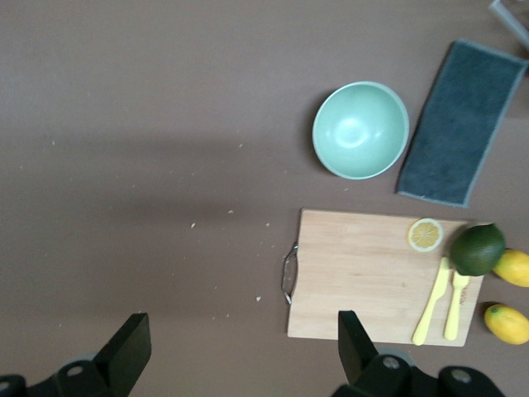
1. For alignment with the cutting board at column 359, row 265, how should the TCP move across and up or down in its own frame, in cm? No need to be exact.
To line the gripper up with the cutting board at column 359, row 265 in its own frame, it should move 17 centimetres to the right and 9 centimetres down.
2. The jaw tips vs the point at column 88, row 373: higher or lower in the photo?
The jaw tips are higher in the photo.
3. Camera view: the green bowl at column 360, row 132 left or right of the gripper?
Right.
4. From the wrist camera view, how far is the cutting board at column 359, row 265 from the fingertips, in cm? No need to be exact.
The fingertips are 41 centimetres from the cutting board at column 359, row 265.
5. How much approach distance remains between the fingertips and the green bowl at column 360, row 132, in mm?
334 millimetres along the approach axis.
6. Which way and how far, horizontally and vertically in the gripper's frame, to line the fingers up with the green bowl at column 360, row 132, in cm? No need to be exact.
The in-plane displacement from the gripper axis to the green bowl at column 360, row 132 amounts to 16 centimetres to the right and 12 centimetres up.
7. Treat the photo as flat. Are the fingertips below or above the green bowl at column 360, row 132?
In the photo, the fingertips are below the green bowl at column 360, row 132.
